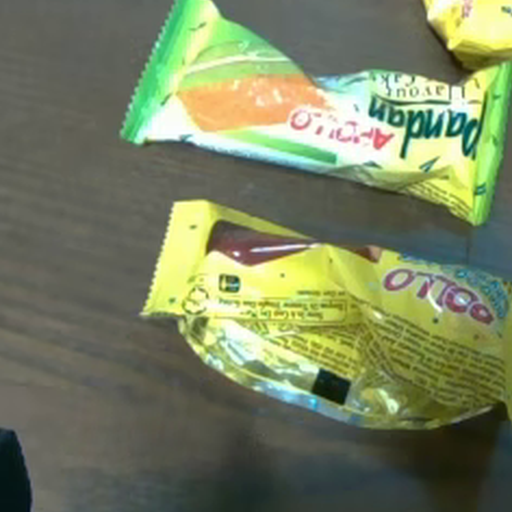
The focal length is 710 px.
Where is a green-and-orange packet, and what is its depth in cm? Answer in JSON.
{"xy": [393, 131], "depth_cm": 22.3}
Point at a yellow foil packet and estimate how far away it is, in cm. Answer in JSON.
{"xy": [378, 337], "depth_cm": 18.4}
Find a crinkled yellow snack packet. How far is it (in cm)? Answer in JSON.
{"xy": [495, 11], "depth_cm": 25.5}
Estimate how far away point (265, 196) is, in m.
0.233
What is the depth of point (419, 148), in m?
0.223
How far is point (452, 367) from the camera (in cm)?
18.2
